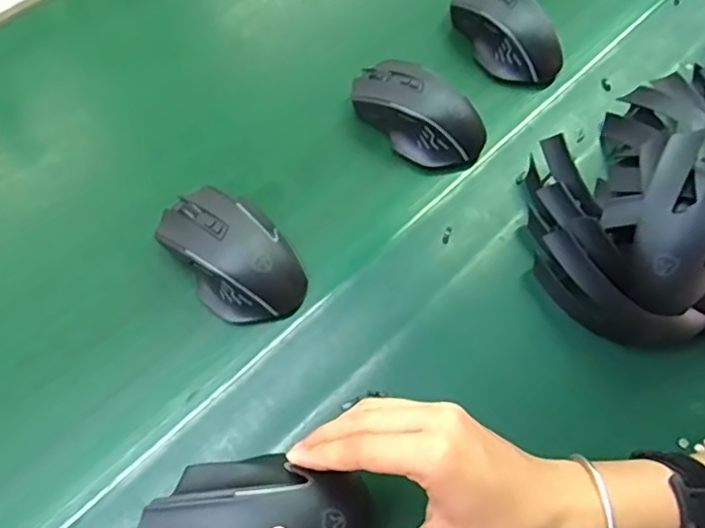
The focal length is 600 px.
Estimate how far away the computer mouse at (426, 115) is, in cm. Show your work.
Endpoints: (361, 70), (475, 161)
Real size ≈ 11.9 cm
Size in pixels = √((475 − 361)² + (161 − 70)²) = 146 px
Depth = focal length × real size ÷ size in pixels = 600 × 11.9 ÷ 146 = 48.9 cm
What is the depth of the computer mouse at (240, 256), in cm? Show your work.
Endpoints: (190, 194), (282, 318)
Real size ≈ 11.1 cm
Size in pixels = √((282 − 190)² + (318 − 194)²) = 154 px
Depth = focal length × real size ÷ size in pixels = 600 × 11.1 ÷ 154 = 43.2 cm
